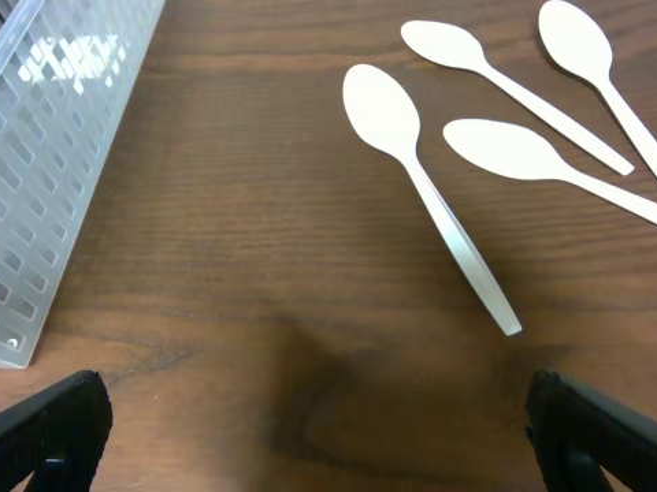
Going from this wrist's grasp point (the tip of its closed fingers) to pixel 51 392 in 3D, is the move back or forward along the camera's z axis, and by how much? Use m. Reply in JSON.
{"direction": "back", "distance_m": 0.018}

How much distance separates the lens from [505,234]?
0.22m

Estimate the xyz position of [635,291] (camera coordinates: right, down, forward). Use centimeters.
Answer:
(13.5, 2.0, 20.0)

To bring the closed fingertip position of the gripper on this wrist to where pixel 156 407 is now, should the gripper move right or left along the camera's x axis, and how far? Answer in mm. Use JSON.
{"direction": "left", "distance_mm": 67}

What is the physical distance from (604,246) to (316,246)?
13.5 cm

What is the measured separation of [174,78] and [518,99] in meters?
0.21

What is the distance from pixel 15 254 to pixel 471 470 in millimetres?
203

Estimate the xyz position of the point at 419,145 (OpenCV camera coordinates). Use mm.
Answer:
(50, -56, 247)

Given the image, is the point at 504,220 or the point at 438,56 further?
the point at 438,56

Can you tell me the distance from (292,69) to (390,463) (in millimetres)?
233

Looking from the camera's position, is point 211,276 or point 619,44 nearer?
point 211,276

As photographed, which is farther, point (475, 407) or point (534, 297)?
point (534, 297)

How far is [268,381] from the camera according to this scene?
186mm

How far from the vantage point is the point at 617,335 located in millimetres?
190

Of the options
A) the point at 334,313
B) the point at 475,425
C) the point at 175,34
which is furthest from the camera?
the point at 175,34

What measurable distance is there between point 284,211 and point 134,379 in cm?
10.5

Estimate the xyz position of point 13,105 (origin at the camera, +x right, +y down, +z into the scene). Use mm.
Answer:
(-129, -58, 175)

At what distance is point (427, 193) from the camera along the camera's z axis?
0.23 m

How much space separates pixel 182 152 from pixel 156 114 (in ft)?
0.13

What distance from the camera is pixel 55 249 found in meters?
0.21

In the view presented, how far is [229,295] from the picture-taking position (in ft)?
0.67

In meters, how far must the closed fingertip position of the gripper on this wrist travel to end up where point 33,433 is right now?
0.05

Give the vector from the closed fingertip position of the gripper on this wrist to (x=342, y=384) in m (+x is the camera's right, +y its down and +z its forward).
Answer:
(0.010, 0.023, 0.089)

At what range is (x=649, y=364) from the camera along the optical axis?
18.4cm

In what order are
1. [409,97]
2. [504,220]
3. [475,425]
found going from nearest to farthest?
[475,425]
[504,220]
[409,97]

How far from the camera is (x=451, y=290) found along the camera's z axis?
203 millimetres

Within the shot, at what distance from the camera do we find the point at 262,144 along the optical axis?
0.25 m
